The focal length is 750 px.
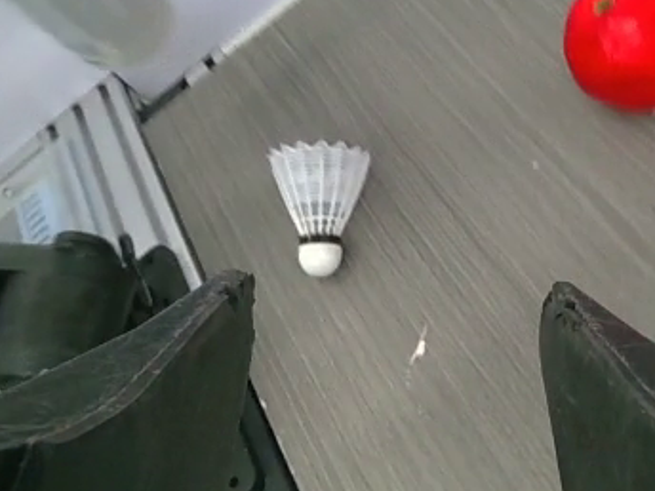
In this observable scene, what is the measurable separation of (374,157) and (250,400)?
6.79 inches

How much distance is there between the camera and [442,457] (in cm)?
38.6

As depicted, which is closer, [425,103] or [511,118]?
[511,118]

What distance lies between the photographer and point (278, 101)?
0.560 m

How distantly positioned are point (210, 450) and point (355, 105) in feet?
1.371

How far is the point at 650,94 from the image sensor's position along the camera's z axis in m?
0.368

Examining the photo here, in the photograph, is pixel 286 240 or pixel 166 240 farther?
pixel 166 240

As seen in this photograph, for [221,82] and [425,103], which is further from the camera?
[221,82]

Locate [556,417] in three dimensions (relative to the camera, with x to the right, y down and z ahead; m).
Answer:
(0.041, 0.031, 0.132)

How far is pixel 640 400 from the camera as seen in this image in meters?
0.085

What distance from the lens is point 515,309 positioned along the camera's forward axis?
1.305ft

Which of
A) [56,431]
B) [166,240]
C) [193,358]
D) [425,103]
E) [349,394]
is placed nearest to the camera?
[56,431]

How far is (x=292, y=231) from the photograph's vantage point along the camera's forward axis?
0.501m

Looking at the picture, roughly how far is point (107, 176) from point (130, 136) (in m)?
0.038

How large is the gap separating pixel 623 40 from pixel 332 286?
22.2 cm

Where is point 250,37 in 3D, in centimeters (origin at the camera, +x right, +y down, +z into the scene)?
(-6.2, -17.0, 60.9)

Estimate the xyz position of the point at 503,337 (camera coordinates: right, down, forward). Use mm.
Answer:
(94, 49, 395)

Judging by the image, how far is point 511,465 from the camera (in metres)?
0.366

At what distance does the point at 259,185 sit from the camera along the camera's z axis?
0.533 m

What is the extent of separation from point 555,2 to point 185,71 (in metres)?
0.353

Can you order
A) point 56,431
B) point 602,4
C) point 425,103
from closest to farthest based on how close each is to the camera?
point 56,431 → point 602,4 → point 425,103

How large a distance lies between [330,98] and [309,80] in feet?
0.092

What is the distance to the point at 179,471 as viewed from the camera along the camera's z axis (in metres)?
0.109
